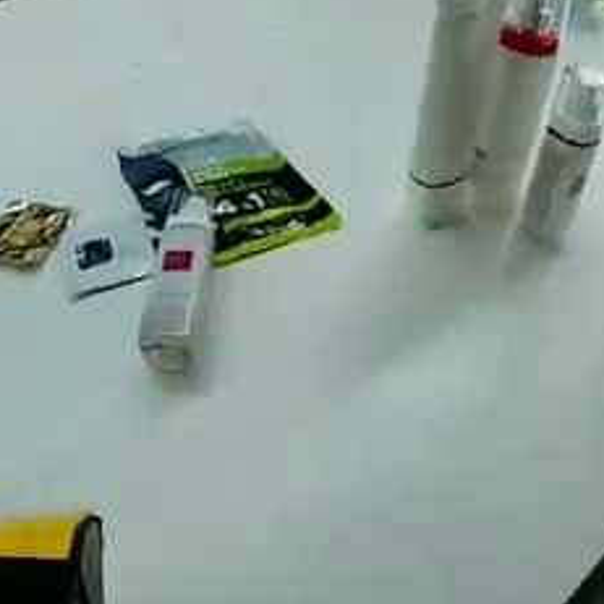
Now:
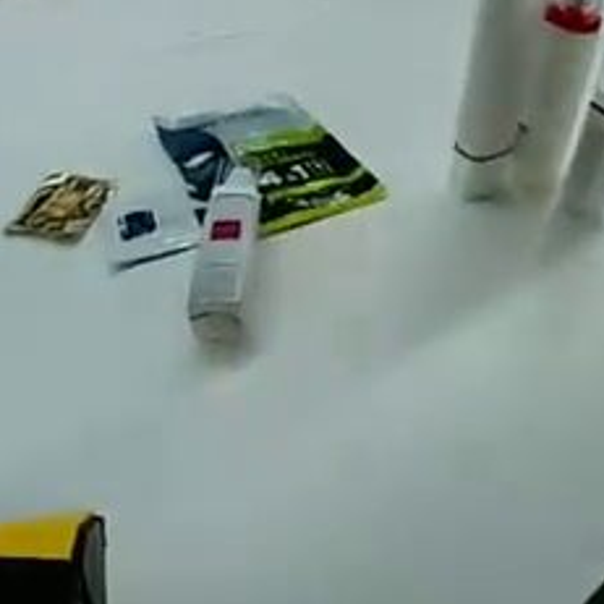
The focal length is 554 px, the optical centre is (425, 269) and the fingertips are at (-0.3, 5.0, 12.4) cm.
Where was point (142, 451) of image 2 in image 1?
[101, 478]
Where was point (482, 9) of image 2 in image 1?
[436, 35]
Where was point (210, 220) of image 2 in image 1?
[163, 251]
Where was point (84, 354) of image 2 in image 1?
[43, 383]
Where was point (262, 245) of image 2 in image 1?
[215, 275]
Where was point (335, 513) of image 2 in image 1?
[291, 541]
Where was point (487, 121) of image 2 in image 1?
[442, 148]
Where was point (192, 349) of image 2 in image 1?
[147, 378]
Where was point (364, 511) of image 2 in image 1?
[320, 539]
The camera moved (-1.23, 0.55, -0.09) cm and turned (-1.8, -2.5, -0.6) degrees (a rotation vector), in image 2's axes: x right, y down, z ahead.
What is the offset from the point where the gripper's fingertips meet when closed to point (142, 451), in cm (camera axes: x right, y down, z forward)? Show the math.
In image 1: (101, 478)
Lens distortion: too large to triangulate
Estimated depth: about 20.4 cm
Right of the camera: about -12.0 cm
Down from the camera: about 7.7 cm
From the fingertips = (right, down, depth) - fingertips = (-12.0, 7.7, 20.4) - (-0.3, 5.0, 12.4) = (-11.7, 2.7, 8.0) cm
Between the fingers? no
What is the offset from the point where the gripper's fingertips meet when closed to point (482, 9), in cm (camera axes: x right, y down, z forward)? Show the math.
In image 1: (436, 35)
Lens distortion: too large to triangulate
Estimated depth: about 28.1 cm
Right of the camera: about 3.2 cm
Down from the camera: about -14.4 cm
From the fingertips = (right, down, depth) - fingertips = (3.2, -14.4, 28.1) - (-0.3, 5.0, 12.4) = (3.5, -19.4, 15.7) cm
Between the fingers? no
